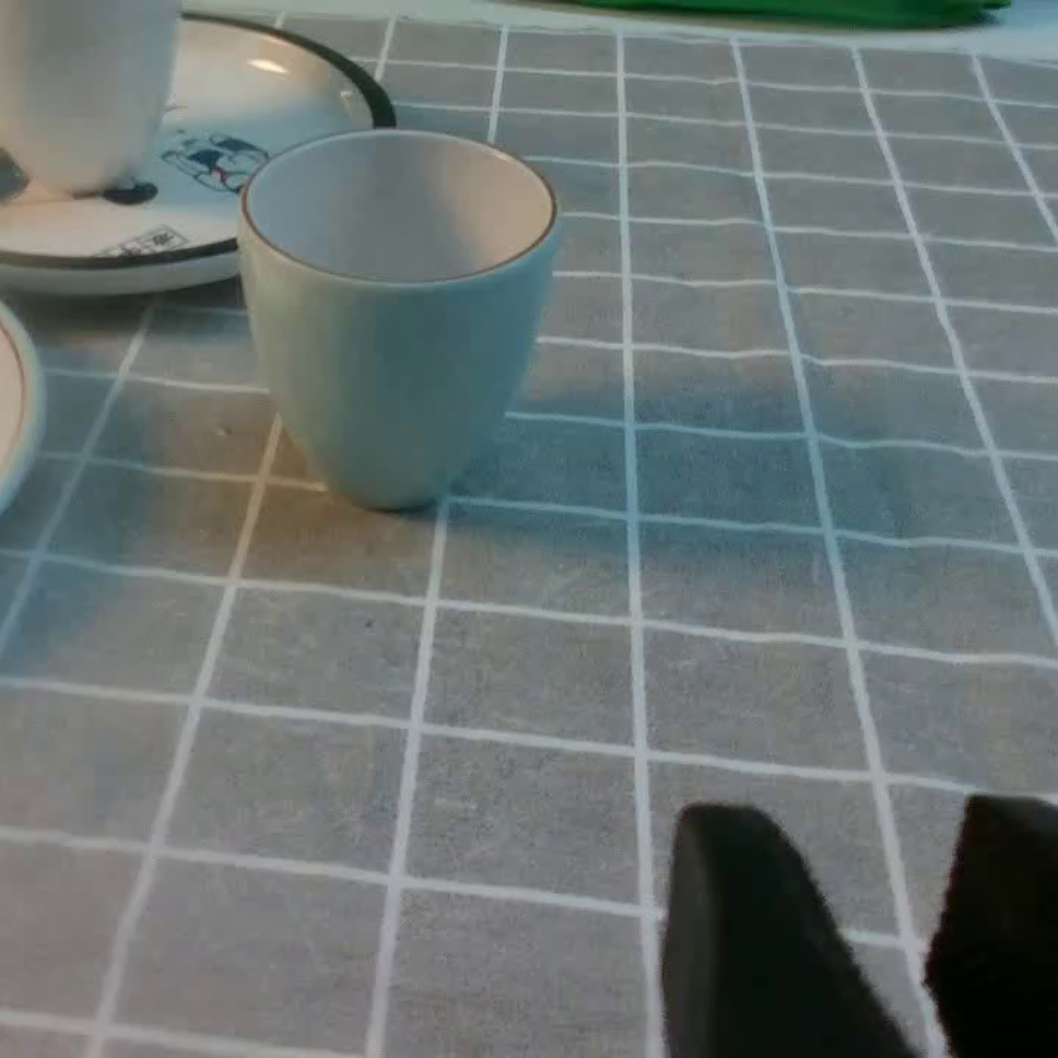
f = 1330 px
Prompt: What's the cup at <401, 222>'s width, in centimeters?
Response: 6.8 cm

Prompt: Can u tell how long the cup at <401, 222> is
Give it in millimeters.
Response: 95 mm

